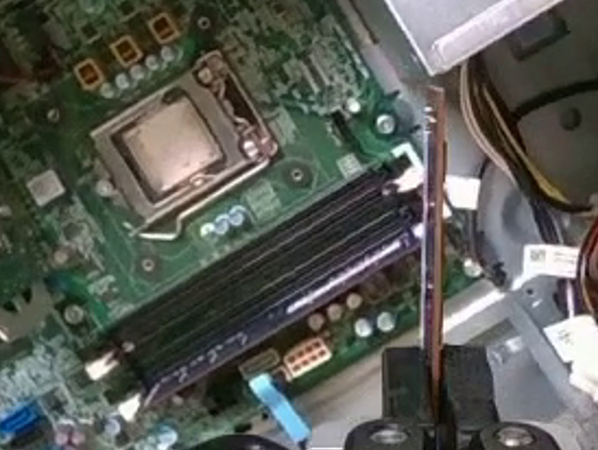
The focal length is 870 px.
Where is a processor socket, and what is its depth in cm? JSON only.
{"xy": [197, 136], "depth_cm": 36.3}
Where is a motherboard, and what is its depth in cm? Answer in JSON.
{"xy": [99, 167], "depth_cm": 36.6}
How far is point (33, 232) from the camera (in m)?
0.36
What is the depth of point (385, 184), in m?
0.36
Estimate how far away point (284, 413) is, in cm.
35.9
